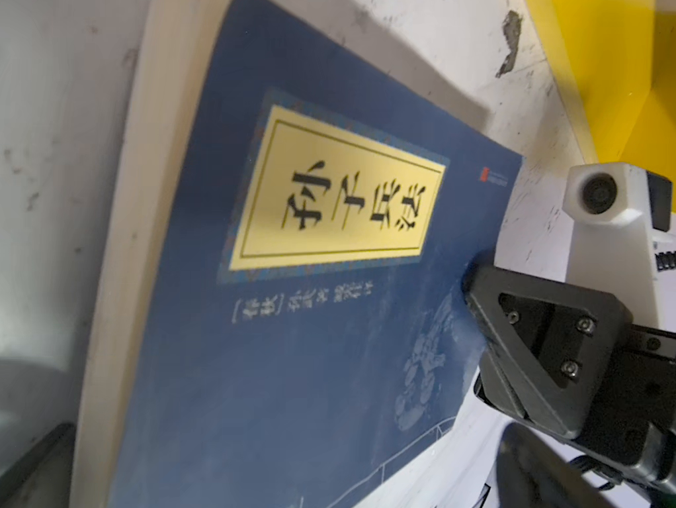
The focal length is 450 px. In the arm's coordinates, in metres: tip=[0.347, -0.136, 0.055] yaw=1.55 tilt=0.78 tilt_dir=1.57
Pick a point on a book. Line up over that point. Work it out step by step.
Book: at (287, 341)
Going straight down, the gripper lands at: (239, 403)
Error right in the image ≈ 0.017 m
Error up in the image ≈ 0.007 m
Image right, in the arm's axes = (cos(yaw), sin(yaw)) = (cos(1.55), sin(1.55)) = (0.021, 1.000)
Image up, in the arm's axes = (-sin(yaw), cos(yaw)) = (-1.000, 0.021)
Move = error right × image right + error up × image up = 0.017 × (0.021, 1.000) + 0.007 × (-1.000, 0.021) = (-0.007, 0.017) m
Goal = tip + move = (0.347, -0.136) + (-0.007, 0.017) = (0.340, -0.119) m
Length of the move = √((-0.007)² + 0.017²) = 0.018 m
Lined up already (within 0.02 m)? 0.018 < 0.02, so yes
